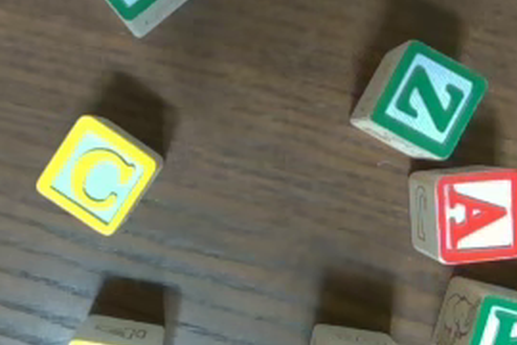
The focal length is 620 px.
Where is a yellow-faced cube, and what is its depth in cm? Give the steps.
Position in the image: (102, 169)
Edges: (59, 147), (137, 199)
Size in pixels = √((137 - 59)² + (199 - 147)²) = 94 px
Real size ≈ 3.0 cm
Distance = focal length × real size / size in pixels = 620 × 3.0 / 94 = 19.8 cm
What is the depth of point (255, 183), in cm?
23.3
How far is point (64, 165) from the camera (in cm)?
20.1
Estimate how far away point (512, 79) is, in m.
0.231
